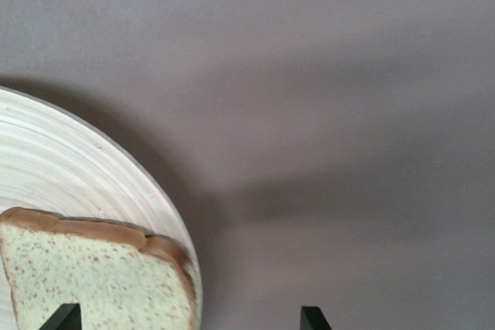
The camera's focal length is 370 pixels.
Prompt: Is the bread to the left or right of the gripper in the image?
Response: Left.

Prompt: Would the fingertips go beyond being level with the bread if the gripper moved 10 centimeters the way it points? True or false?
Response: True.

